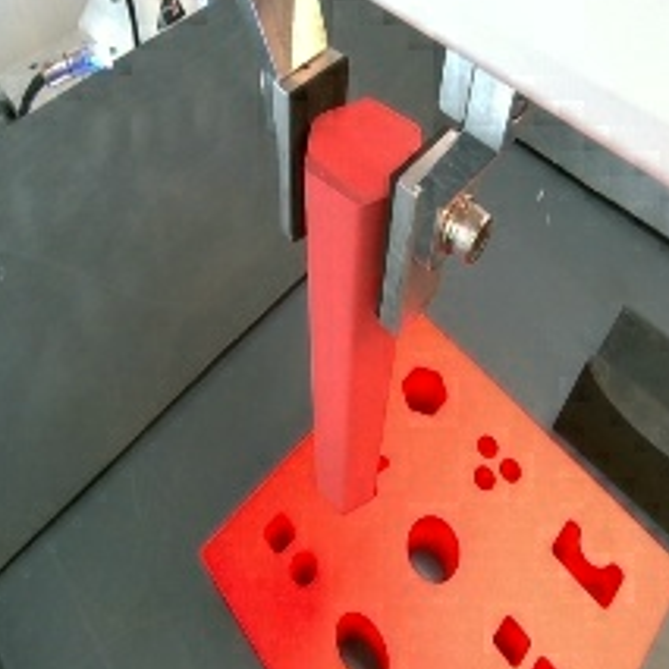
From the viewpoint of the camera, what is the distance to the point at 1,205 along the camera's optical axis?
1.197ft

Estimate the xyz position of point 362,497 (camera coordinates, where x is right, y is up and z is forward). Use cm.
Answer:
(1.4, -6.1, 24.4)

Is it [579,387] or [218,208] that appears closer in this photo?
[579,387]

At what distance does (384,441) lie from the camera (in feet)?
1.207

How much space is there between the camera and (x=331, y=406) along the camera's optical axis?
7.48 inches

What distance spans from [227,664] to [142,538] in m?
0.103

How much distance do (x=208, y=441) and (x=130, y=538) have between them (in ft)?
0.280

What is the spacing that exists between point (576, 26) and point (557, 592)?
0.313 metres

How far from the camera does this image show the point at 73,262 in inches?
15.41

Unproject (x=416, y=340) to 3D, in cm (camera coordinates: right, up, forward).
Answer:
(6.7, -0.4, 41.1)

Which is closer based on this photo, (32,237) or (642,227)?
(32,237)

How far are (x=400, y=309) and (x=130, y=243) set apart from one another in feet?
1.123

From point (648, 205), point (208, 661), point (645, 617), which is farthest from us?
point (648, 205)

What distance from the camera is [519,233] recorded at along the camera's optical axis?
0.538 metres

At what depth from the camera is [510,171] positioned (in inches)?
23.06

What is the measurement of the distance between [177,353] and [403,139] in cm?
34.6

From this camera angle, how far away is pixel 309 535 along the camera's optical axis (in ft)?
1.096

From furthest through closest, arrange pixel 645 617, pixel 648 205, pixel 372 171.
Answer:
pixel 648 205, pixel 645 617, pixel 372 171

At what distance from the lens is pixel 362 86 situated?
535 millimetres

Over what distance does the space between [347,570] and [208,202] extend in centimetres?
27.3

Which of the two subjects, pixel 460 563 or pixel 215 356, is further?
pixel 215 356

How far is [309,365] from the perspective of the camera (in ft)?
1.512

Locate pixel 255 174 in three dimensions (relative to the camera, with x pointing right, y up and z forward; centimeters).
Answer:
(-7.6, 11.5, 47.5)
